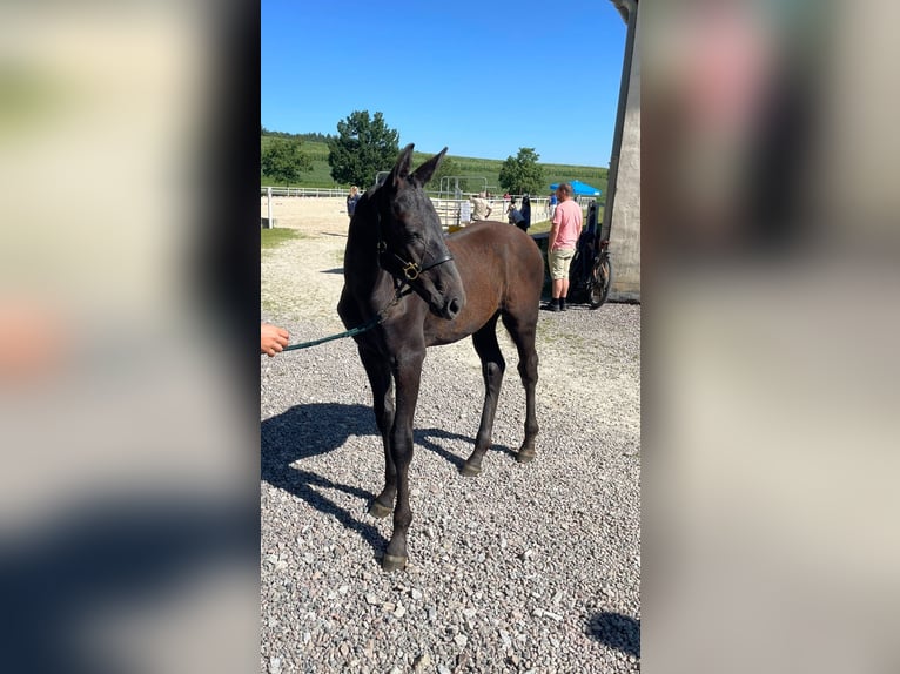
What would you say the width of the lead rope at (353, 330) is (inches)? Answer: About 0.9 inches.
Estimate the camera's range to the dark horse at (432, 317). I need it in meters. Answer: 2.577 meters, roughly.
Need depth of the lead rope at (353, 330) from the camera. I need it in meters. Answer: It's about 2.412 meters away.
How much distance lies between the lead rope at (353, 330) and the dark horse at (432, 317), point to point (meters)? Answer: About 0.321 meters.
